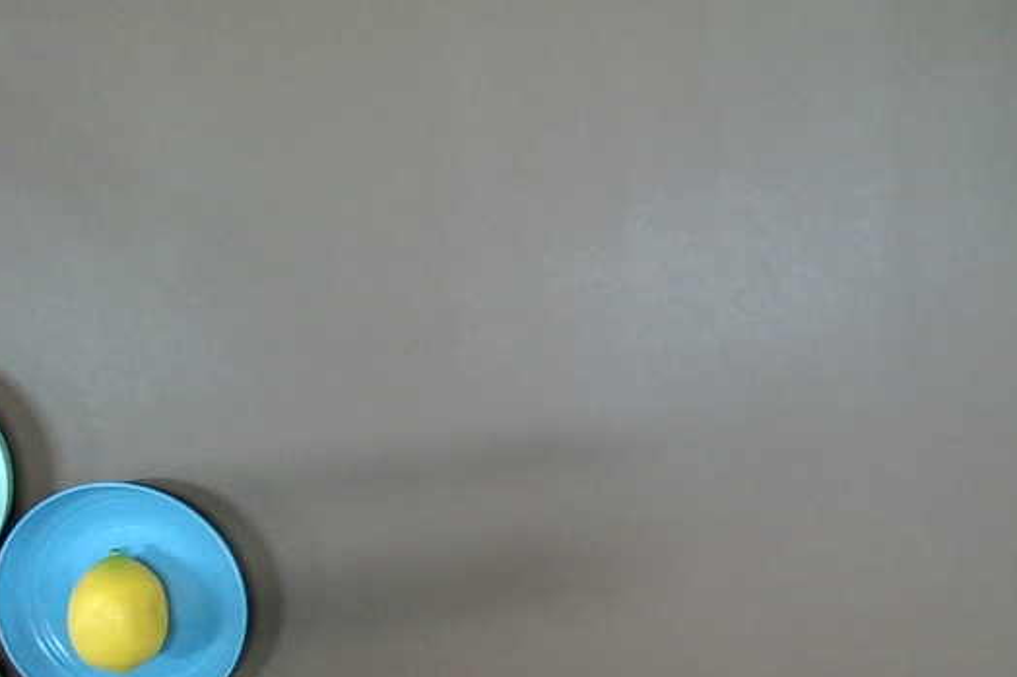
Operator: What length does the lemon have, in millimetres?
Robot: 90 mm
Operator: From where this photo was taken, how far away is the lemon, in millimetres?
Robot: 546 mm
Operator: Distance of the blue plate from the lens, in millimetres?
Robot: 592 mm
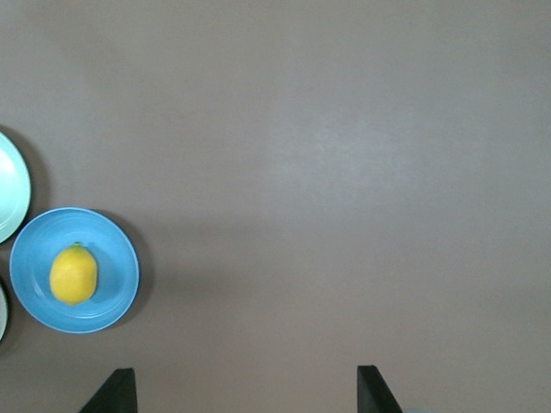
Operator: From where this photo was taken, how far away is the blue plate, in millimetres?
Robot: 585 mm
Operator: Distance of the yellow-orange lemon from the lens, in millimetres?
Robot: 536 mm
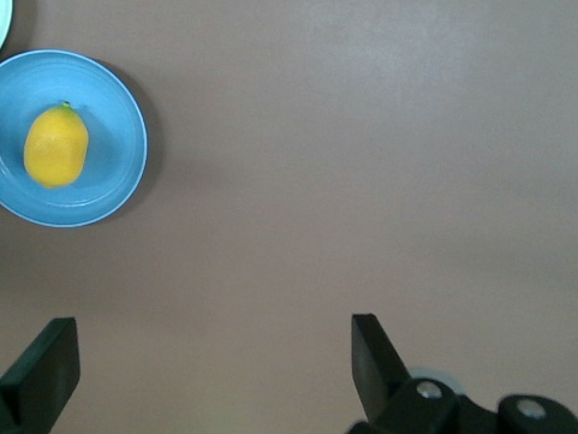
Operator: From where this photo was taken, how far away is the lemon, in millimetres?
Robot: 469 mm
Operator: Distance of the plate from the lens, in millimetres?
Robot: 527 mm
